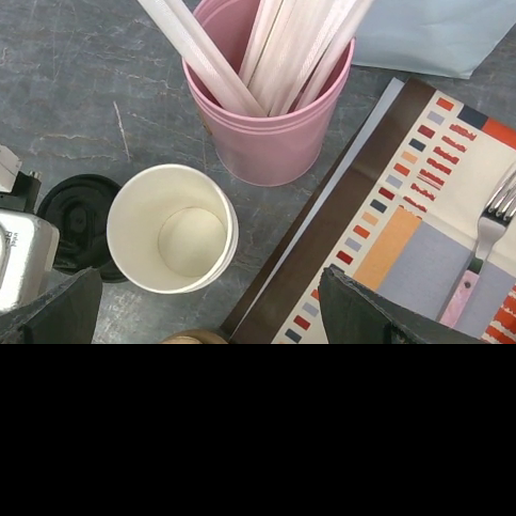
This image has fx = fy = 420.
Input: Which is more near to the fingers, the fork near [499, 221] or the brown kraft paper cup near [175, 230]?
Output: The brown kraft paper cup.
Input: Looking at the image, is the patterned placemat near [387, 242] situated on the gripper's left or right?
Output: Right.
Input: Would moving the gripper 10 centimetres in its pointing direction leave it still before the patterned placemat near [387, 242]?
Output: Yes.
